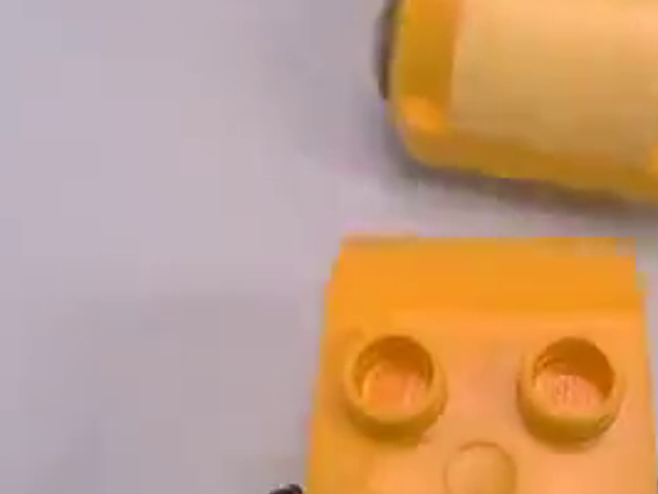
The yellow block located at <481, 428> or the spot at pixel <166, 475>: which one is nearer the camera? the yellow block located at <481, 428>
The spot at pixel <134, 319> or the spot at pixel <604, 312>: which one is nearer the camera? the spot at pixel <604, 312>
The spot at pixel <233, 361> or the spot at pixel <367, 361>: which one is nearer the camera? the spot at pixel <367, 361>
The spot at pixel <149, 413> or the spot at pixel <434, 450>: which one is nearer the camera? the spot at pixel <434, 450>
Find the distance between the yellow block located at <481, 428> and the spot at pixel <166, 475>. 7.3 cm
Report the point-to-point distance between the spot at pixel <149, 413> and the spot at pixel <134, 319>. 1.6 cm
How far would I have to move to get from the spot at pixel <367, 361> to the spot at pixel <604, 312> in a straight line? 2.4 cm
